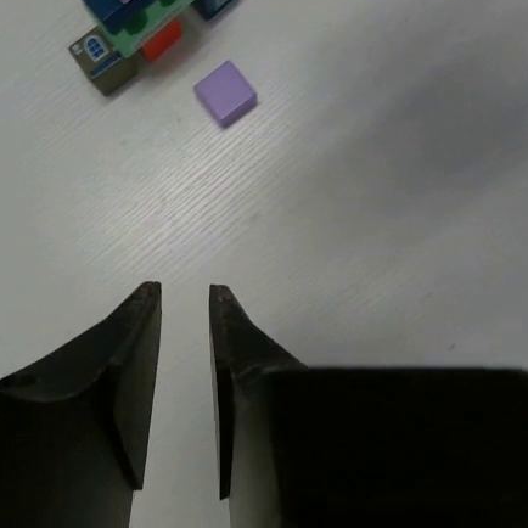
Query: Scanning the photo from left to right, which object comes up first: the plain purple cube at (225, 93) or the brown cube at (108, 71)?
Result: The brown cube.
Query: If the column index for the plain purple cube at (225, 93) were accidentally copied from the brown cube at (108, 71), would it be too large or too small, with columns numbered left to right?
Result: Too small.
